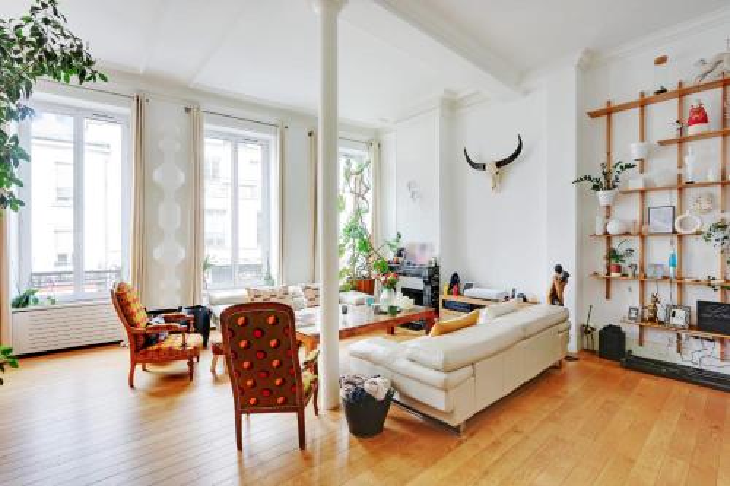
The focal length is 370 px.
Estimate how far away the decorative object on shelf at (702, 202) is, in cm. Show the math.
Edge pixels: (691, 203), (714, 203)
True size: about 23.1 cm
Apparent size = 714 - 691 = 23 px
Distance = focal length * true size / apparent size = 370 * 23.1 / 23 = 371.6 cm
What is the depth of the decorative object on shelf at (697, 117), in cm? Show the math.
Edge pixels: (697, 101), (697, 133)
True size: about 30.7 cm
Apparent size = 133 - 101 = 32 px
Distance = focal length * true size / apparent size = 370 * 30.7 / 32 = 355.0 cm
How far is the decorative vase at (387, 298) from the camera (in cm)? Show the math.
Edge pixels: (386, 288), (386, 312)
True size: about 30.4 cm
Apparent size = 312 - 288 = 24 px
Distance = focal length * true size / apparent size = 370 * 30.4 / 24 = 468.7 cm
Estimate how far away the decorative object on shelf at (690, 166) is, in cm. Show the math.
Edge pixels: (690, 149), (691, 183)
True size: about 33.7 cm
Apparent size = sqrt((691 - 690)^2 + (183 - 149)^2) = 34 px
Distance = focal length * true size / apparent size = 370 * 33.7 / 34 = 366.7 cm
